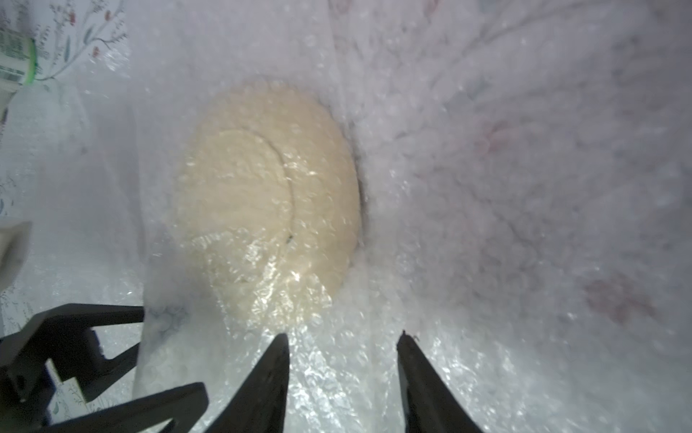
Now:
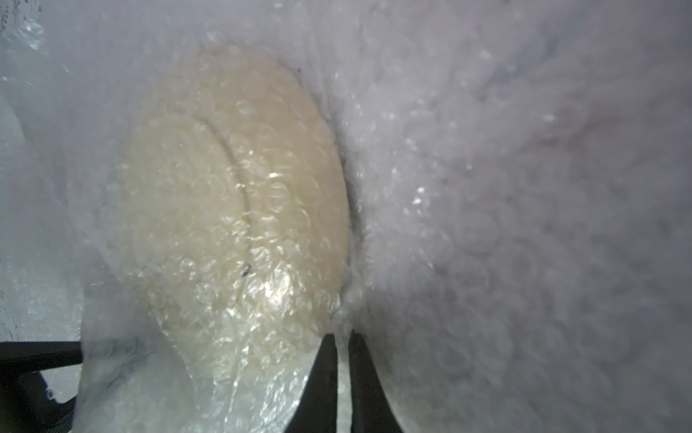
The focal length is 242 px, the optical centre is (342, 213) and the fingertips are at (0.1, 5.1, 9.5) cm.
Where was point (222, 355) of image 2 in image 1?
[258, 304]
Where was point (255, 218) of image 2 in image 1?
[297, 201]
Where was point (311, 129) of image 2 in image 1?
[337, 145]
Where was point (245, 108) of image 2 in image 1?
[295, 129]
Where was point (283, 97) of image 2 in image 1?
[320, 124]
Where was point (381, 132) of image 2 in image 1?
[384, 148]
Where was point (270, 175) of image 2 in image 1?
[310, 173]
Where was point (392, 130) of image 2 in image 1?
[390, 147]
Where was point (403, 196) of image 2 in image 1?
[395, 186]
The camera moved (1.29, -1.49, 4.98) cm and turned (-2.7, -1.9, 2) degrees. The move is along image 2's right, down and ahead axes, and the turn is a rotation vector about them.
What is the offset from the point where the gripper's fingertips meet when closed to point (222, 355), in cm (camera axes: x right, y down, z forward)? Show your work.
In image 1: (258, 304)
Lens distortion: small
Without the rotation = (258, 304) rotated by (2.7, 1.9, -2) degrees = (271, 293)
Parallax in y = 293 - 355 = -62 px
Pixels from centre = 293 - 213 = 80 px
Depth = (focal length · move down - pixels from centre · move ahead) / parallax = (242 · (-1.49) - 80 · 4.98) / (-62) = (-360.58 - 398.4) / (-62) = -758.98 / (-62) = 12.2 cm
Right of the camera ≈ -6.1 cm
Down from the camera ≈ 6.7 cm
From the fingertips = (right, down, depth) - fingertips = (-6.1, 6.7, 12.2) - (0.1, 5.1, 9.5) = (-6.2, 1.6, 2.7) cm
If I closed now, would that point be between the fingertips? no
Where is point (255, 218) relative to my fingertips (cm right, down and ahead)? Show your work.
In image 1: (297, 201)
Lens distortion: small
Without the rotation = (297, 201) rotated by (2.7, 1.9, -2) degrees = (305, 191)
Parallax in x = 305 - 255 = 50 px
Pixels from centre = 305 - 342 = -37 px
Depth = (focal length · move right - pixels from centre · move ahead) / parallax = (242 · 1.29 - (-37) · 4.98) / 50 = (312.18 - (-184.26)) / 50 = 496.44 / 50 = 9.9 cm
Right of the camera = (x - centre x) · depth / focal length = (255 - 342) · 9.9 / 242 = -3.6 cm
Down from the camera = (y - centre y) · depth / focal length = (218 - 213) · 9.9 / 242 = 0.2 cm
From the fingertips = (right, down, depth) - fingertips = (-3.6, 0.2, 9.9) - (0.1, 5.1, 9.5) = (-3.7, -4.9, 0.4) cm
If I closed now, would that point be between the fingertips? no
